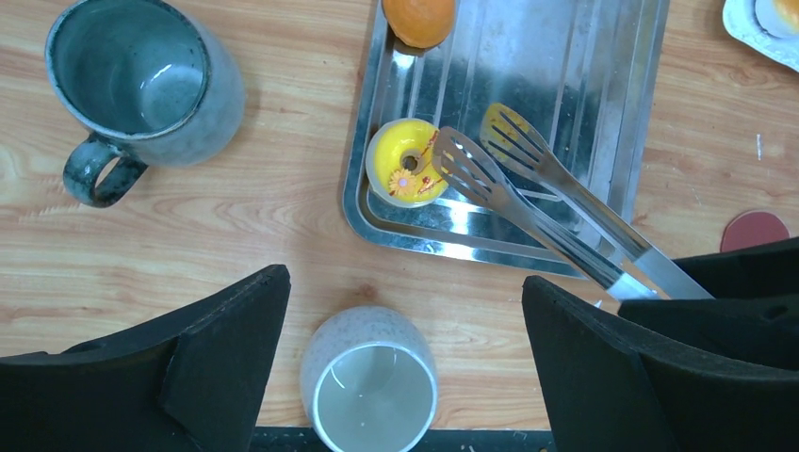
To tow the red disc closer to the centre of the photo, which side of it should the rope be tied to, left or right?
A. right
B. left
B
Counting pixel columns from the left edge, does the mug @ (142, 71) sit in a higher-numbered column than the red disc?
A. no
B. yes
A
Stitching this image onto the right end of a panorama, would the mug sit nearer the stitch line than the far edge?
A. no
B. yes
B
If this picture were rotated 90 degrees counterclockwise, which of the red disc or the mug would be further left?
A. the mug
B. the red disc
A
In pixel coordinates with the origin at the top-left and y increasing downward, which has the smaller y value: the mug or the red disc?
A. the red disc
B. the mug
B
